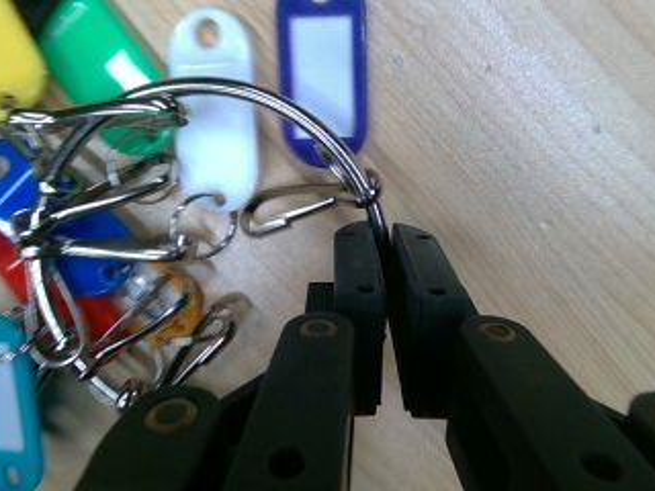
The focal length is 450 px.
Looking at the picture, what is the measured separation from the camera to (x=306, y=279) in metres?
0.12

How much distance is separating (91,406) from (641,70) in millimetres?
178

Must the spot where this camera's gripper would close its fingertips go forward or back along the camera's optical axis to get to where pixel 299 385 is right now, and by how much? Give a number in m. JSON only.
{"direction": "back", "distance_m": 0.052}

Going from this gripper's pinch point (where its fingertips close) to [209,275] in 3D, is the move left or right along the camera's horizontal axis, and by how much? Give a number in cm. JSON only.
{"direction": "left", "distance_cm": 4.6}

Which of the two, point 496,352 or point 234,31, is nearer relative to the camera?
point 496,352

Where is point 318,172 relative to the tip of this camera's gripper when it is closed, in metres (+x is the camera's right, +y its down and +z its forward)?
(-0.016, -0.025, 0.005)

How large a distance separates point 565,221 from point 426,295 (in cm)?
6.7

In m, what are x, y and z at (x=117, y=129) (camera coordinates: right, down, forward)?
(-0.052, -0.028, 0.111)

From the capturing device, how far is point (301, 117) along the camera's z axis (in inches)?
3.33

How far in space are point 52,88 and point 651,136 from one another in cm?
15.4

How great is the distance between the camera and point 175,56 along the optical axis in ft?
0.35

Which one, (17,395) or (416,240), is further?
(17,395)

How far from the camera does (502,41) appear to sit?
10.9cm

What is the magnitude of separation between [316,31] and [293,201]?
0.137 feet

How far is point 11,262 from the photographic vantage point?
11.9 centimetres

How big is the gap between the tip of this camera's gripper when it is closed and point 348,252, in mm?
25

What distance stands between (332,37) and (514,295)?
0.08 m

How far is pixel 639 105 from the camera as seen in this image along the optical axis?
112 mm

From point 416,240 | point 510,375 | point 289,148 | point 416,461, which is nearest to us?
point 510,375

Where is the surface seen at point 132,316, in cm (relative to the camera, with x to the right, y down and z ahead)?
(-5.4, 2.0, 12.5)

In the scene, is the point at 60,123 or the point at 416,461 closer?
the point at 60,123

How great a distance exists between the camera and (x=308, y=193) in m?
0.12

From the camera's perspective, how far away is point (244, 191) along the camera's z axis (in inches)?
4.53

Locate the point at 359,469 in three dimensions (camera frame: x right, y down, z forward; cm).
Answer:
(1.0, 7.0, 13.7)

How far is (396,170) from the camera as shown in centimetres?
11.6

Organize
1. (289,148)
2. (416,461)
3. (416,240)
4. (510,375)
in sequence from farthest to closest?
(416,461), (289,148), (416,240), (510,375)
